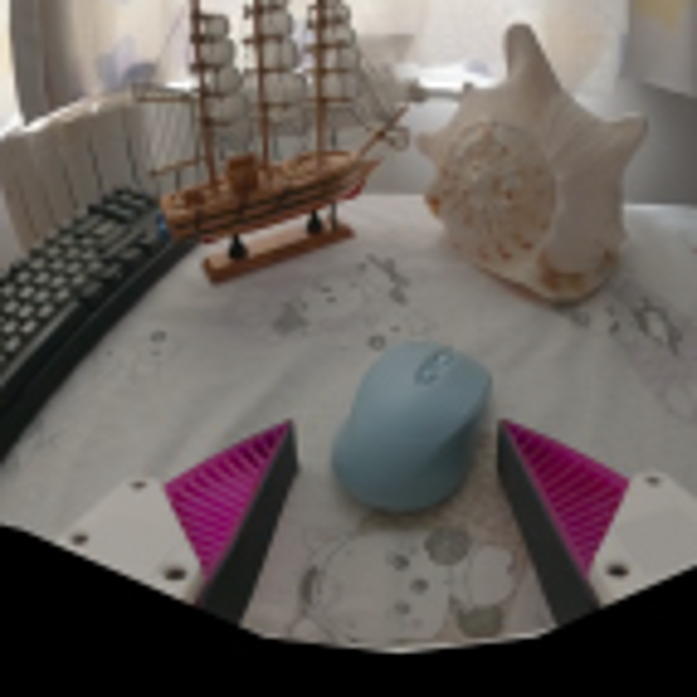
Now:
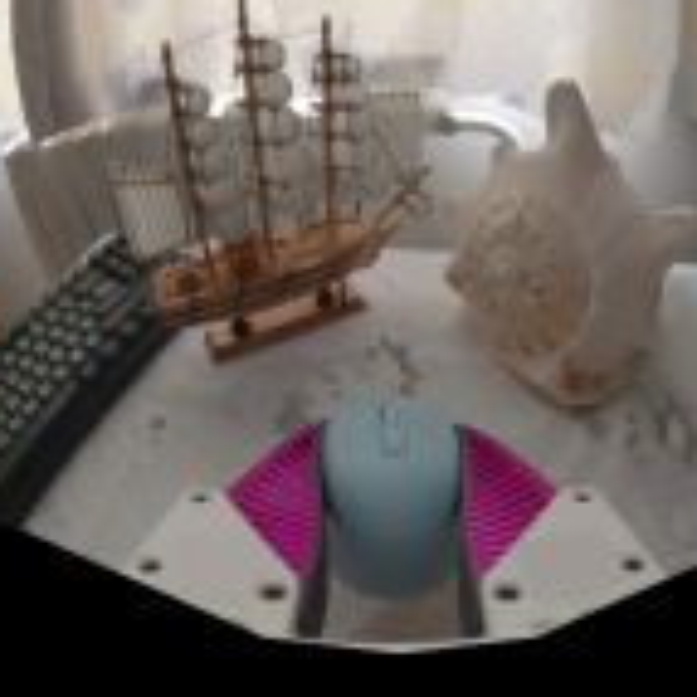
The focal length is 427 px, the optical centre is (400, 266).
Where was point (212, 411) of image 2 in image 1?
[211, 323]
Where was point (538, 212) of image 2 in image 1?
[504, 128]
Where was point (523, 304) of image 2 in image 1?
[498, 209]
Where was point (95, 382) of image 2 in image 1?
[96, 301]
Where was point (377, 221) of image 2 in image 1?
[362, 153]
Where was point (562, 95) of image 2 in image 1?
[518, 34]
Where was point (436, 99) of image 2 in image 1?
[406, 72]
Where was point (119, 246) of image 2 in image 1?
[117, 195]
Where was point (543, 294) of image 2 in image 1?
[514, 197]
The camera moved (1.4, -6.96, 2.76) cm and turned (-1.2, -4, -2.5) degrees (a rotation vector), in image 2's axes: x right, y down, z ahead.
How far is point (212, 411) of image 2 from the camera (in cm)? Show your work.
Same point in image 1: (211, 323)
Lens distortion: too large to triangulate
Depth by eye ~ 25.4 cm
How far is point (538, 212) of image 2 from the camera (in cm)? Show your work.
Same point in image 1: (504, 128)
Lens distortion: too large to triangulate
Depth by eye ~ 26.2 cm
